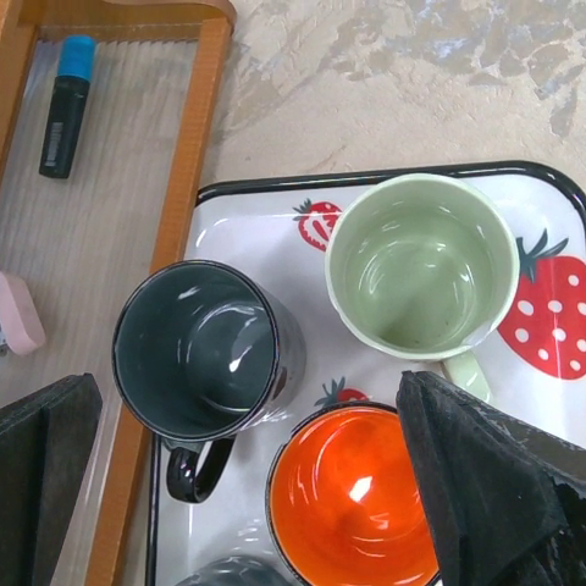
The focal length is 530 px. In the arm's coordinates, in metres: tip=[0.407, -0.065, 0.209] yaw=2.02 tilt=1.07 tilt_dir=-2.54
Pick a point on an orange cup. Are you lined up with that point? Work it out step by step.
Orange cup: at (350, 534)
Going straight down, the gripper lands at: (344, 403)
Offset right in the image ≈ 0.003 m
Offset up in the image ≈ -0.075 m
Image right, in the arm's axes = (cos(yaw), sin(yaw)) = (cos(2.02), sin(2.02)) = (-0.434, 0.901)
Image up, in the arm's axes = (-sin(yaw), cos(yaw)) = (-0.901, -0.434)
Move = offset right × image right + offset up × image up = 0.003 × (-0.434, 0.901) + (-0.075) × (-0.901, -0.434) = (0.066, 0.035) m
Goal = tip + move = (0.407, -0.065) + (0.066, 0.035) = (0.473, -0.030) m
Length of the move = √(0.066² + 0.035²) = 0.075 m
Lined up (within 0.02 m)? 0.075 ≥ 0.02, so no
